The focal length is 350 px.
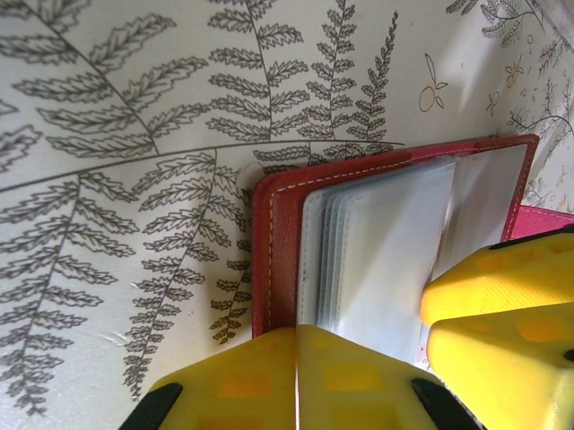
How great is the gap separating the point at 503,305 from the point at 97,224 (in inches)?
5.01

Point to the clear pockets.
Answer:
(386, 251)

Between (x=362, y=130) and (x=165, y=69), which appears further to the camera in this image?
(x=362, y=130)

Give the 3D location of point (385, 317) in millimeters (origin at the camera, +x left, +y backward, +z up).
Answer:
(-31, -115, -34)

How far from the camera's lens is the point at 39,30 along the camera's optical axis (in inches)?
1.84

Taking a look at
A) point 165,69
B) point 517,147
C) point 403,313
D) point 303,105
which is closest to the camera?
point 165,69

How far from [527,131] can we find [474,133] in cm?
6.2

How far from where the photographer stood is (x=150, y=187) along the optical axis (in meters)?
0.063

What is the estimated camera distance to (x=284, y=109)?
3.02 inches

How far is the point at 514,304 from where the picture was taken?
0.392 feet

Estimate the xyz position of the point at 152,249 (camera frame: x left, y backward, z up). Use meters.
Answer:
(0.027, -0.067, -0.007)

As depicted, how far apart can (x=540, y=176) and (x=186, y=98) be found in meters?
0.234

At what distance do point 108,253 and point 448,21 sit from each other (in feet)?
0.369

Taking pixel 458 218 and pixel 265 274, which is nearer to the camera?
pixel 265 274

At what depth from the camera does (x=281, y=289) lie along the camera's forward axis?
8.5 cm

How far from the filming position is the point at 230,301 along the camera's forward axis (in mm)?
85

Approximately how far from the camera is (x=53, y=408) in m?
0.065

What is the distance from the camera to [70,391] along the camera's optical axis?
66 mm
